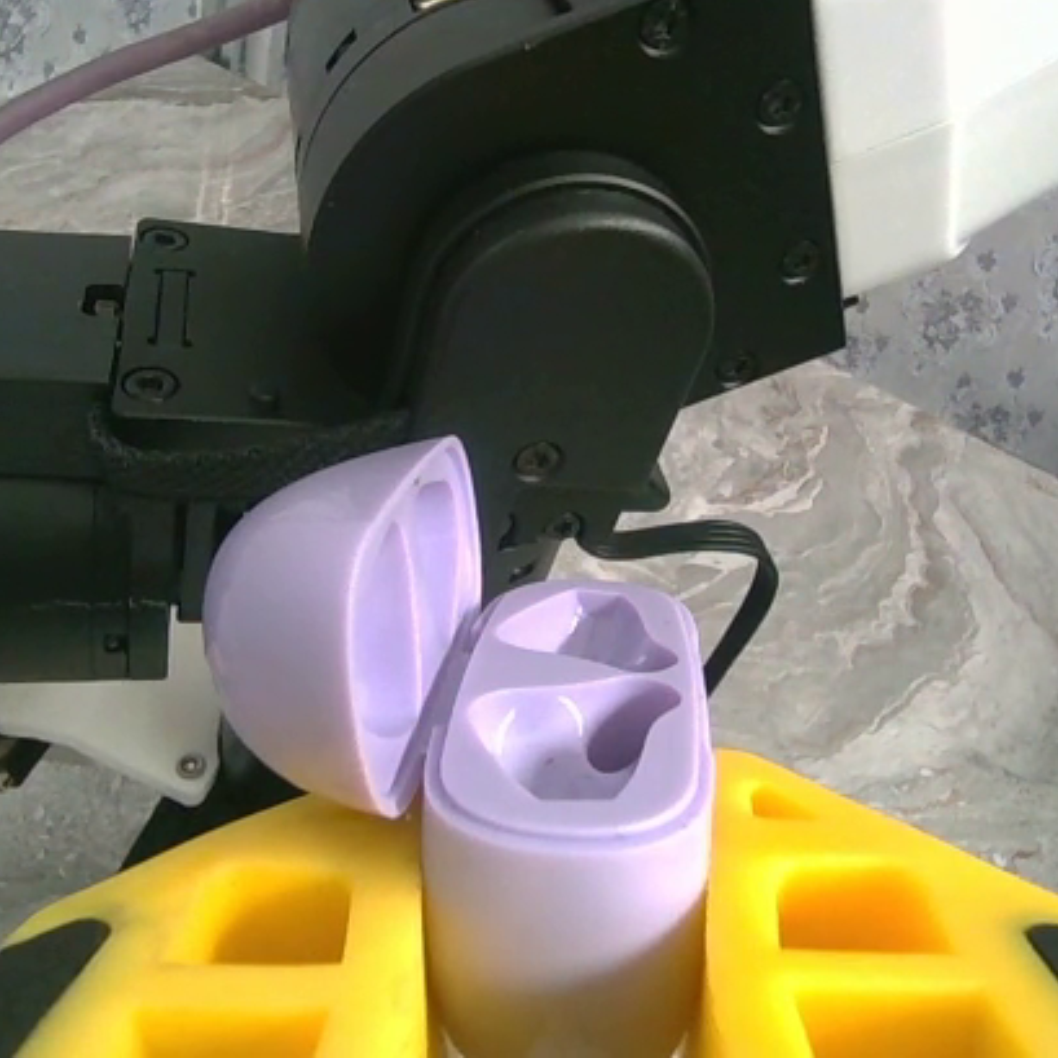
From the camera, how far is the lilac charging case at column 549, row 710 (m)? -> Somewhere near 0.071 metres.
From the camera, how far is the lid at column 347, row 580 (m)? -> Somewhere near 0.064 metres.
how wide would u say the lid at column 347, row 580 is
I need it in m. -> About 0.020 metres.
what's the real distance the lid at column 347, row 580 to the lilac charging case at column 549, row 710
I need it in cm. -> Roughly 1.8 centimetres.
